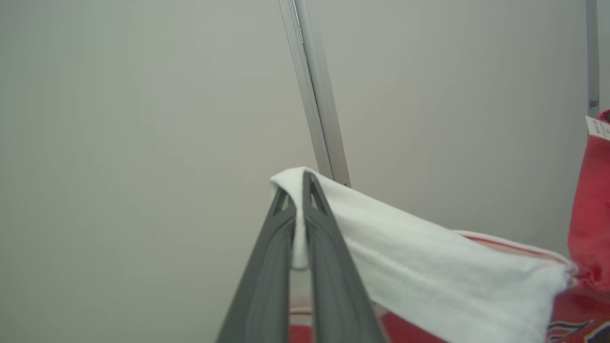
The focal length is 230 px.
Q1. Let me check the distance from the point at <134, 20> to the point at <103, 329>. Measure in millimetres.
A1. 569 millimetres

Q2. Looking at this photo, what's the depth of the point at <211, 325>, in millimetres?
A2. 483 millimetres

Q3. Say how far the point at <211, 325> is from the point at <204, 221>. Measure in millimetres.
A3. 230 millimetres

